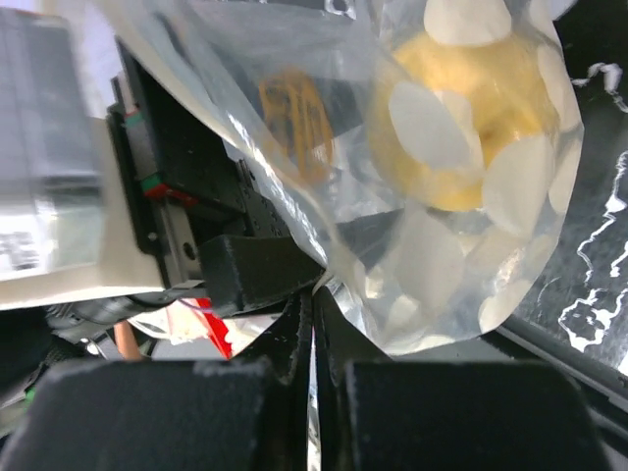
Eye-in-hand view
[INFO] the point at (564, 281) vs the point at (601, 208) depth delta: 3.5 cm.
[INFO] the point at (88, 318) vs the point at (86, 256) depth delta: 6.2 cm.
[INFO] the point at (500, 328) vs the point at (96, 179) depth delta: 20.3 cm.
[INFO] the point at (576, 185) observed depth: 18.6 cm.
